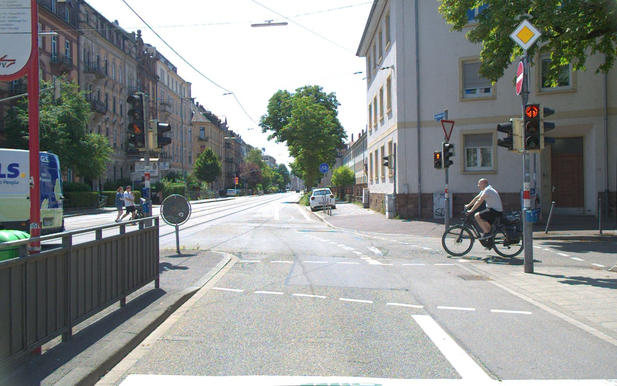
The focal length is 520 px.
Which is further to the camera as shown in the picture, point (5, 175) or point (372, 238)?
point (372, 238)

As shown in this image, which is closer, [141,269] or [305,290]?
[141,269]

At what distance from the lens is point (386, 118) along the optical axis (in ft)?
86.7

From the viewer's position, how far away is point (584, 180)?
21.0 meters

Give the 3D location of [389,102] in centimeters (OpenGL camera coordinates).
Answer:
(379, 415, -2593)

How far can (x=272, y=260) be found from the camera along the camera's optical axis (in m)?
11.3

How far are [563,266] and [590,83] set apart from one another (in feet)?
41.5

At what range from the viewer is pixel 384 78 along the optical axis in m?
27.1

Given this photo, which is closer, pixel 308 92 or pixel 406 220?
pixel 406 220

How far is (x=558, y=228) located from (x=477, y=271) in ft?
29.1

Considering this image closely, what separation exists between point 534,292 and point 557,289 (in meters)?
0.41

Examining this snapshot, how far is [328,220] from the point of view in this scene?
26474mm

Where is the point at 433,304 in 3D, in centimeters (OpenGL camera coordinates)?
(167, -153, -726)

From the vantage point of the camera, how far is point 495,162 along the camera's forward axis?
2193 centimetres

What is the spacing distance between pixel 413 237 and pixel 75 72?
142 feet

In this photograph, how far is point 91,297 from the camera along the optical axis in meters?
5.24

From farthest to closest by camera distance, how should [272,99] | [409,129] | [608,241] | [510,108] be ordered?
[272,99] → [409,129] → [510,108] → [608,241]

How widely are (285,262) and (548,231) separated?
9.76m

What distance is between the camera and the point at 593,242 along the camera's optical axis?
567 inches

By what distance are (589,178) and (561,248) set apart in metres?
9.35

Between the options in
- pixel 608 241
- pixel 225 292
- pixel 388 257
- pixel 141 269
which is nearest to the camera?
pixel 141 269

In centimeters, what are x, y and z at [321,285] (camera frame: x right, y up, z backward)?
(13, -149, -852)

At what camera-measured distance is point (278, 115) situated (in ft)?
198
